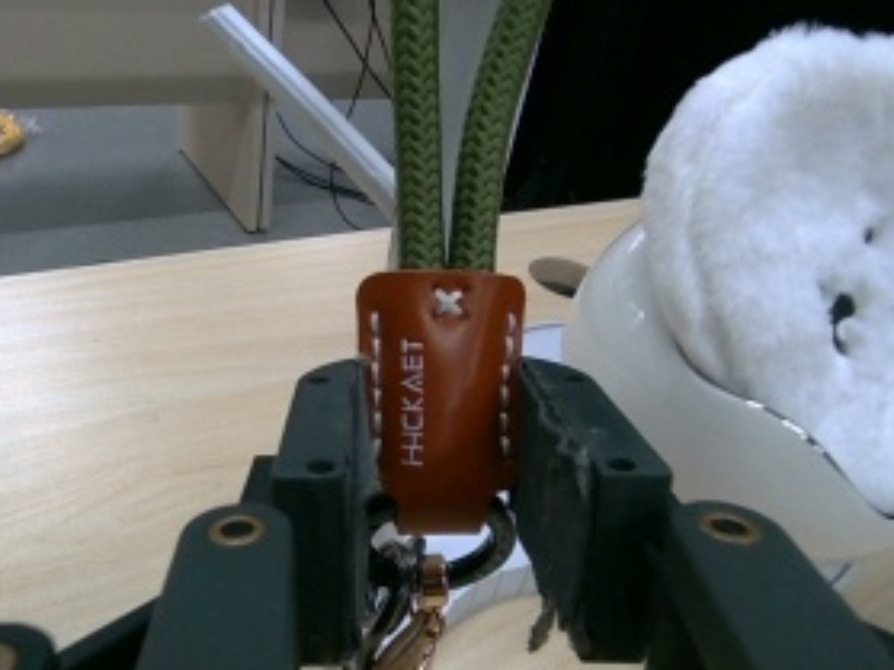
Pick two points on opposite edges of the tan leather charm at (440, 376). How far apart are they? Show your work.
True span ≈ 3.8 cm
Endpoints: (440, 270), (440, 530)
Span in pixels = 530 - 270 = 260 px
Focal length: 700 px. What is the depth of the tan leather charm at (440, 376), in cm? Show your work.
Distance from the camera = focal length · true span / span in pixels = 700 · 3.8 / 260 = 10.2 cm
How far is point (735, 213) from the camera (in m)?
0.18
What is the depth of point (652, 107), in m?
1.18
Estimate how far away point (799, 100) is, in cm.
18.8
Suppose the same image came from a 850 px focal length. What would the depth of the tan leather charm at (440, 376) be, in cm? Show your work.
Distance from the camera = focal length · true span / span in pixels = 850 · 3.8 / 260 = 12.4 cm
